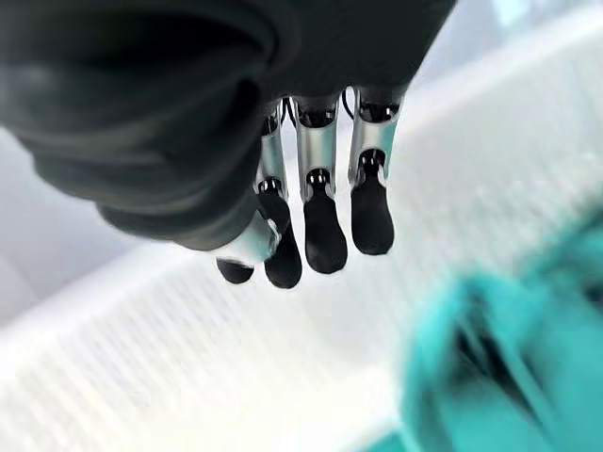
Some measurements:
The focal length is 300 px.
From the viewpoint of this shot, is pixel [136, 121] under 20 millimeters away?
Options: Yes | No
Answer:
No
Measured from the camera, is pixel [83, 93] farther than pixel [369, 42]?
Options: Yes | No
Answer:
No
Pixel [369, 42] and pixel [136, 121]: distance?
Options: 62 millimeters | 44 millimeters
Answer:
44 millimeters
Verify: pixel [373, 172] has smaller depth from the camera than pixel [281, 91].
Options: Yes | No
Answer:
No
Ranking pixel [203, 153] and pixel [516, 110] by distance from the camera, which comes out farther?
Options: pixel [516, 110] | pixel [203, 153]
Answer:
pixel [516, 110]
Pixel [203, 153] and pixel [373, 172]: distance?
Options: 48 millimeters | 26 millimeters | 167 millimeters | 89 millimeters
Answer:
89 millimeters
